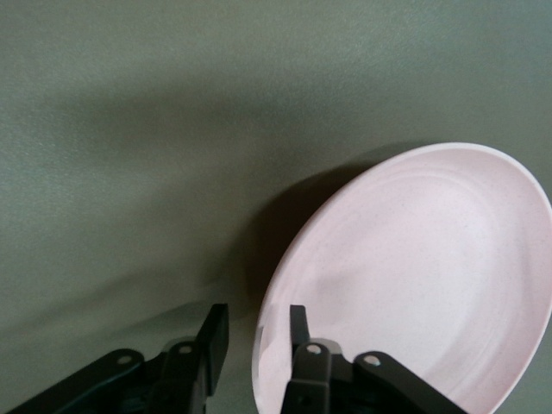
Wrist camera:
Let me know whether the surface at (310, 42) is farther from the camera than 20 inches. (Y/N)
N
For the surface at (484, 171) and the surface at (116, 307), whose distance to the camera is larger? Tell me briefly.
The surface at (484, 171) lies farther out.
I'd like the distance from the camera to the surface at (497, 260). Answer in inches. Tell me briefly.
The surface at (497, 260) sits about 8.5 inches away.
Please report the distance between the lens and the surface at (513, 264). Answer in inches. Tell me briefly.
Around 8.5 inches.
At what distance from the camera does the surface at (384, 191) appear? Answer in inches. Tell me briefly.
Estimated at 7.1 inches.
